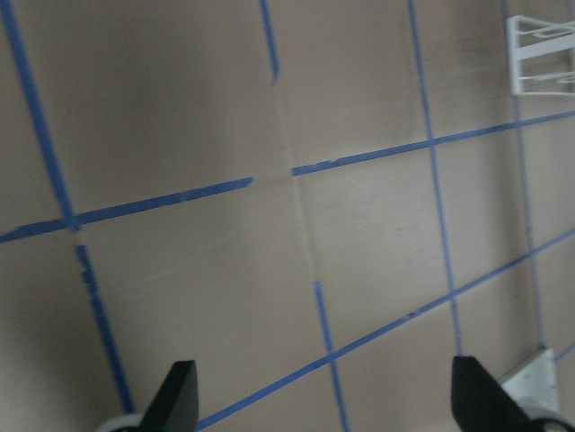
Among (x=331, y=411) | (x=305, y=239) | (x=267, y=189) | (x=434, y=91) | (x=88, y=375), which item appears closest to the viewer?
(x=88, y=375)

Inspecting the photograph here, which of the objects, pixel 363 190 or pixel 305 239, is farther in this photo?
pixel 363 190

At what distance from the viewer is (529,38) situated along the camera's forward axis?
0.740 m

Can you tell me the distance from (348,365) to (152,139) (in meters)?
0.375

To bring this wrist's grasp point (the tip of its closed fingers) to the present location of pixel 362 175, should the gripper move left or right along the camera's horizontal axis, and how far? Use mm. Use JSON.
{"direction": "right", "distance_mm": 83}

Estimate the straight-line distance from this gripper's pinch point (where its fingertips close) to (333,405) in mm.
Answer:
428

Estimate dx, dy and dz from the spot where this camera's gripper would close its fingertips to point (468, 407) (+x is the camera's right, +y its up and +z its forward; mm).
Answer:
(44, -3, -28)

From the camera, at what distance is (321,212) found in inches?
20.24

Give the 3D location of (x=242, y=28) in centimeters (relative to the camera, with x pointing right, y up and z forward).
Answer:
(-5.1, 20.2, 44.5)

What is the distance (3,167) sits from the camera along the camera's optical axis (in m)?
0.339

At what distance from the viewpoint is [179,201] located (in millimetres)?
419

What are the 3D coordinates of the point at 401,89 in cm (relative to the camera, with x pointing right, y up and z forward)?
(15.4, 17.7, 57.7)

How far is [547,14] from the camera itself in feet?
2.537

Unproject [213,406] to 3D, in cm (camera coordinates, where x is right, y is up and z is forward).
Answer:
(-8.3, -20.4, 45.1)

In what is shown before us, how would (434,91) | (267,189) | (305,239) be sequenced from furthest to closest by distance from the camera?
(434,91) > (305,239) > (267,189)

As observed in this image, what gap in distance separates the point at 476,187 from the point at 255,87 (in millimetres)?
419

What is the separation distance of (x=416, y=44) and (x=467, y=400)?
0.559m

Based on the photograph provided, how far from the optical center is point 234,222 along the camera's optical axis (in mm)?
452

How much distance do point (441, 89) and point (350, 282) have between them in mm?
320

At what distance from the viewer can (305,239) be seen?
1.653 feet

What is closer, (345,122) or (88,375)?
(88,375)

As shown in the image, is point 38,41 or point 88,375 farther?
point 88,375

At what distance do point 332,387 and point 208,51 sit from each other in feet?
1.405

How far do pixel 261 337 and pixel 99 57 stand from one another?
0.330m

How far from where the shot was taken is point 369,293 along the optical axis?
565 mm

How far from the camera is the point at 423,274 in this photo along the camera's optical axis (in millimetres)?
621

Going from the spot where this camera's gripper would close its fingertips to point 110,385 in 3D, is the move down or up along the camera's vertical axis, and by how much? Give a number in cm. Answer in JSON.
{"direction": "down", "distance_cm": 10.1}
